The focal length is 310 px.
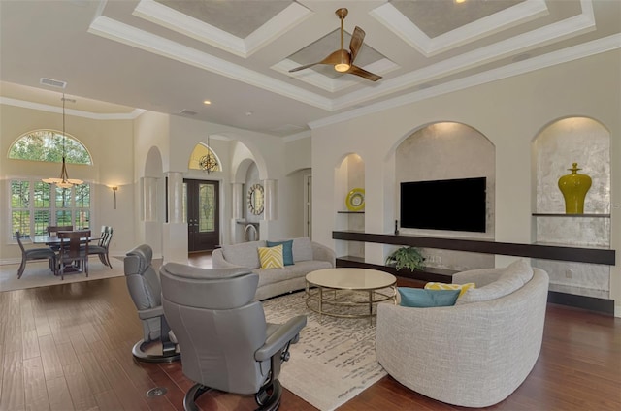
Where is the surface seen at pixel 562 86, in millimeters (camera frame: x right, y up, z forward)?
(3390, 1600, 4191)

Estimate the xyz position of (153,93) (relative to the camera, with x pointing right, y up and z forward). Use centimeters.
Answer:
(-273, 195, 542)

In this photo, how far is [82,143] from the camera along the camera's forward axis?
9172 mm

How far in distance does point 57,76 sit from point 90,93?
0.75m

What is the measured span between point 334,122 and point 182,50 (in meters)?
3.68

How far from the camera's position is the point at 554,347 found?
3160mm

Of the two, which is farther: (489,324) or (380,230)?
(380,230)

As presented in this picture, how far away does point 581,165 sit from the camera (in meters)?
4.46

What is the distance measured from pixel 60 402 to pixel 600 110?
20.7 ft

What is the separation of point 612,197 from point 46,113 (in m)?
12.2

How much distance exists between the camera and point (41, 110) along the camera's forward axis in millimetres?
8484

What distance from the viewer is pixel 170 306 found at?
77.7 inches

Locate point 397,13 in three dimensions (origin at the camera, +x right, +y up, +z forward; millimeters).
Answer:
(1031, 2287, 3697)

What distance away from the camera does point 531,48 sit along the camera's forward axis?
4047 mm

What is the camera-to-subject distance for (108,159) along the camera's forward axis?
31.2 feet

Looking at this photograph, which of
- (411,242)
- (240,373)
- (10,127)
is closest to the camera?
(240,373)

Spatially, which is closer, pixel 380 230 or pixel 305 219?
pixel 380 230

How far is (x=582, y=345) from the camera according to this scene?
3.18 meters

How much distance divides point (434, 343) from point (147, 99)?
599 centimetres

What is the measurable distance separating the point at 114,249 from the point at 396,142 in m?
8.74

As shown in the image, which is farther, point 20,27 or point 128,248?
point 128,248

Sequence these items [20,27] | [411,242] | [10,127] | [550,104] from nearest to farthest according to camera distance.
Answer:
[20,27], [550,104], [411,242], [10,127]

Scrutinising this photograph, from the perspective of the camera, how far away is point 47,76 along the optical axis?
4621mm
